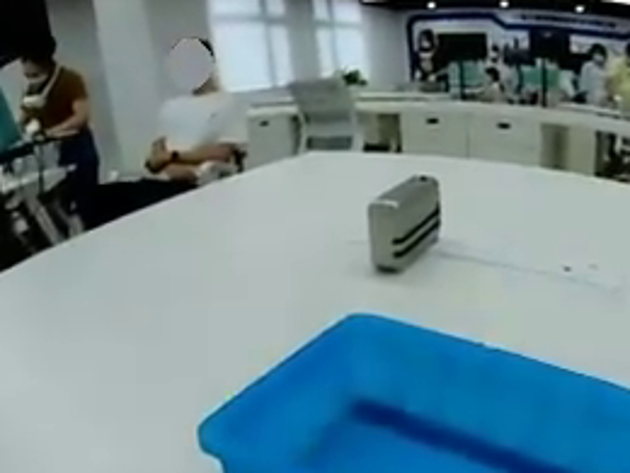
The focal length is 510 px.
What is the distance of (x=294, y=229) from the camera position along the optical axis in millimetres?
626

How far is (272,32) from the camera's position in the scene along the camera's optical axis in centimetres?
565.4

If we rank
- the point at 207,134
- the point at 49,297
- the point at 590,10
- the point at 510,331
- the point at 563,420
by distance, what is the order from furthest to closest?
the point at 590,10
the point at 207,134
the point at 49,297
the point at 510,331
the point at 563,420

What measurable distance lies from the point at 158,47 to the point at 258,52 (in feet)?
6.783

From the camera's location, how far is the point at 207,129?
233.5 cm

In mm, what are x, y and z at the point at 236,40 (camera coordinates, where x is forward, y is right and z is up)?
(5369, -817, 2227)

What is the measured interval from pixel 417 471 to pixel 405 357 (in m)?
0.058

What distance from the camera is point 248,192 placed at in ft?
2.824

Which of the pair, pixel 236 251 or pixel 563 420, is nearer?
pixel 563 420

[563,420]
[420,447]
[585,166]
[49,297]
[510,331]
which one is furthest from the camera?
[585,166]

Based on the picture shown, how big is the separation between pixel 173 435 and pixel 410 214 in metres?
0.296

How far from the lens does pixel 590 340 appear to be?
32.8 cm

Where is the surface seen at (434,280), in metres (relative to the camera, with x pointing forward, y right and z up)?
(0.443, 0.105, -0.036)

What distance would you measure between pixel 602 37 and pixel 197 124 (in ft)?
17.034

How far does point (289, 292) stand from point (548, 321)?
0.217 metres

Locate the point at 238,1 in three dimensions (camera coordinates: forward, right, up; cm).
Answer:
(531.4, -79.0, 270.8)

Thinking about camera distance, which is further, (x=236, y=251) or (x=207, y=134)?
(x=207, y=134)

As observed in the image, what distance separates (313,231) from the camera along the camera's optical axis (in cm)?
61.0

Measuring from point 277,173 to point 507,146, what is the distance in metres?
1.876

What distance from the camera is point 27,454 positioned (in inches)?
9.98

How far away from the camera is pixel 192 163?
230.1cm

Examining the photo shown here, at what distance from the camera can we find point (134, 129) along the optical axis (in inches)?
154.78

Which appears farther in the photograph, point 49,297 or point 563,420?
point 49,297
